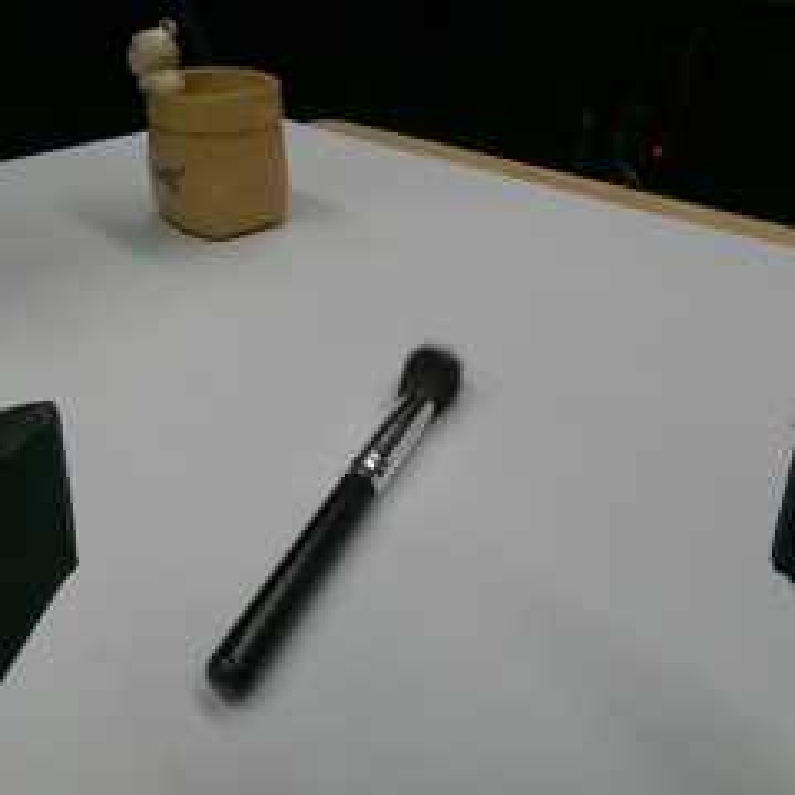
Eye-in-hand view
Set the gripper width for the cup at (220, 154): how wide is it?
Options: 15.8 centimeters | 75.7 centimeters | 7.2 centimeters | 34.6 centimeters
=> 7.2 centimeters
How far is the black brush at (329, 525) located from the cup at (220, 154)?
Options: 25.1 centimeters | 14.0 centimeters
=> 25.1 centimeters
